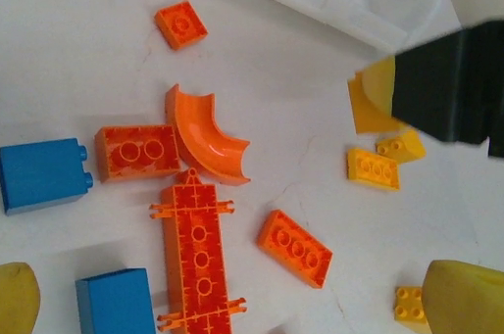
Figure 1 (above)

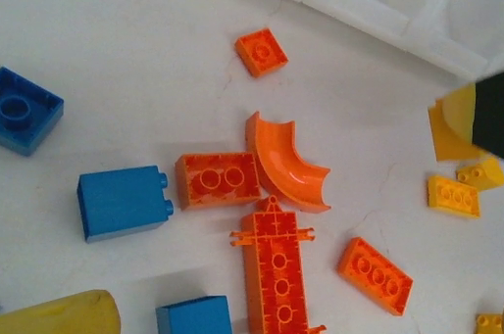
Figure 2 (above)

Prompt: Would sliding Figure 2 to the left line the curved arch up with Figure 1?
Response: Yes

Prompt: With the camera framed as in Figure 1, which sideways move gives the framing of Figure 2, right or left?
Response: Left

